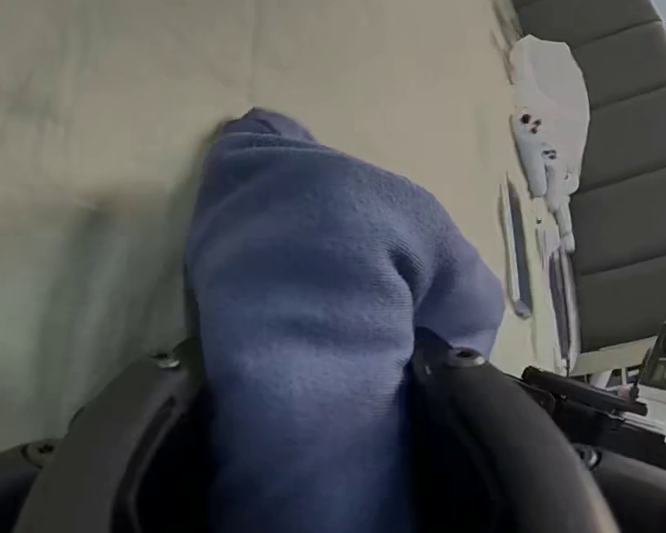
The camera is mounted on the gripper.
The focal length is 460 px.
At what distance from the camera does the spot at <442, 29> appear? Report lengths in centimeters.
The spot at <442, 29> has a depth from the camera of 40.9 cm.
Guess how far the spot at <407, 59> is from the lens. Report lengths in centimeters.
The spot at <407, 59> is at a depth of 30.3 cm.
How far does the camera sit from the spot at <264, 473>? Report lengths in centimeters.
The camera sees the spot at <264, 473> at a depth of 8.2 cm.
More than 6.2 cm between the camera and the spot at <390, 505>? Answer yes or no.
Yes
